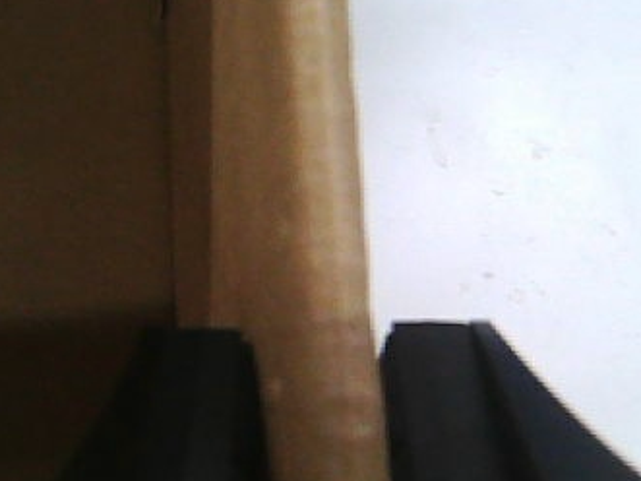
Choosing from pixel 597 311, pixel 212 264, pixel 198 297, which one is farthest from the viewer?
pixel 597 311

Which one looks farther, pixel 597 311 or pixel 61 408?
pixel 597 311

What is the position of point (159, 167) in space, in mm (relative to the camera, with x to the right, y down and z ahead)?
(-55, -25, 323)

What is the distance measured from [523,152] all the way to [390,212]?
0.081m

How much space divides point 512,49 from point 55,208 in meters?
0.330

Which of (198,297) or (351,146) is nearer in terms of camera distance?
(351,146)

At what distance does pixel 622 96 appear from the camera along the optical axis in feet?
1.774

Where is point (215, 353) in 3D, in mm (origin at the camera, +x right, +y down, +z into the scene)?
(-11, 12, 101)

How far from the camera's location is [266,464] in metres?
0.098

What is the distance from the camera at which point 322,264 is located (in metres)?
0.094

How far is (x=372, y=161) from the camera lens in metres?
0.555

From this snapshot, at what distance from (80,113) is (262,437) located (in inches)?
9.70

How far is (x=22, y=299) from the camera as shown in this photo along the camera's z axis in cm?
30.4

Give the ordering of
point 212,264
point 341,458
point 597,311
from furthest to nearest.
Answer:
point 597,311 → point 212,264 → point 341,458

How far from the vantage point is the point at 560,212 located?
20.42 inches

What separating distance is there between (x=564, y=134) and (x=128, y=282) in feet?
0.993

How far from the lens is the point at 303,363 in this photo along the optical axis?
0.308 ft

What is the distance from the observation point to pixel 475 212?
0.538m

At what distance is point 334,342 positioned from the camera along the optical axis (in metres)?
0.093

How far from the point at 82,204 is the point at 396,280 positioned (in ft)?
0.798

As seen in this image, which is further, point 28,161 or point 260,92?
point 28,161

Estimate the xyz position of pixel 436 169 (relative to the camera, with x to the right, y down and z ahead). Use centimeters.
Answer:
(6.8, -4.1, 55.5)

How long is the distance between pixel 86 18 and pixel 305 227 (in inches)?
10.27
